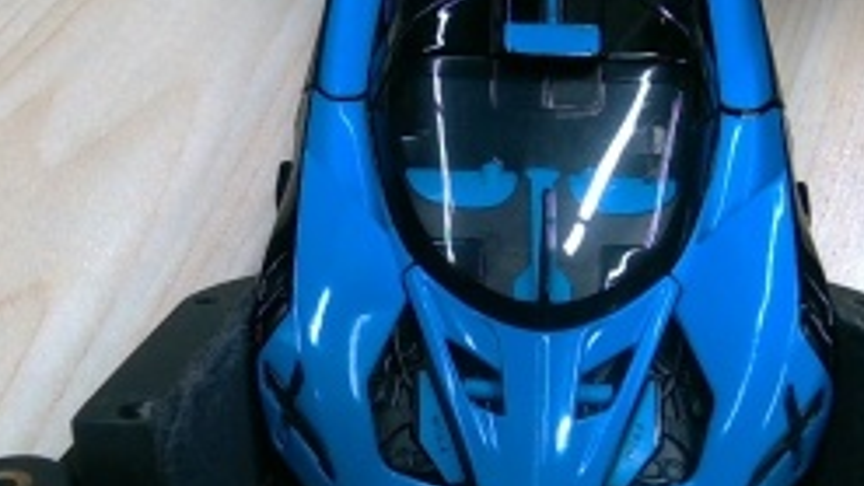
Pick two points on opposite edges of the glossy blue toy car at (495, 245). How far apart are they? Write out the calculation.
True size ≈ 5.9 cm
Edges: (274, 236), (816, 258)
Size in pixels = √((816 − 274)² + (258 − 236)²) = 542 px
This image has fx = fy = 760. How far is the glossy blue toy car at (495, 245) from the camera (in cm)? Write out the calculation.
Distance = focal length × true size ÷ size in pixels = 760 × 5.9 ÷ 542 = 8.3 cm
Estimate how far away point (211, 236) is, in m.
0.12
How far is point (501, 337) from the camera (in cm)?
7.9
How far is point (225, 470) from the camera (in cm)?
7.4
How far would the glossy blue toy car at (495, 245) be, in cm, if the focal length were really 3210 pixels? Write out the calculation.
Distance = focal length × true size ÷ size in pixels = 3210 × 5.9 ÷ 542 = 34.9 cm
